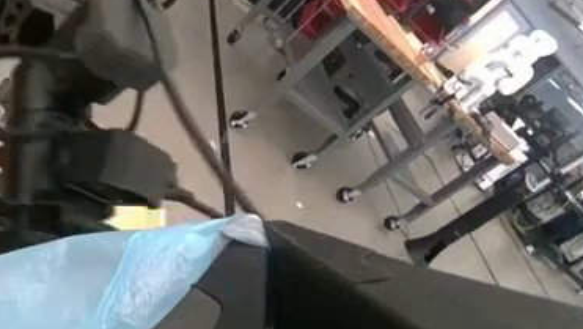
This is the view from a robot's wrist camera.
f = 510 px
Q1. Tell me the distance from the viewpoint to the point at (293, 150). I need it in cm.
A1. About 365 centimeters.

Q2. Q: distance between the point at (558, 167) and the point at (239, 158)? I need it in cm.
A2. About 435 centimeters.

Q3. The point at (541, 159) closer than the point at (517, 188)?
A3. No.

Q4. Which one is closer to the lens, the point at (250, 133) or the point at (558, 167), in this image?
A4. The point at (250, 133).

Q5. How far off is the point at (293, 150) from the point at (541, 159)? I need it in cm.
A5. About 338 centimeters.

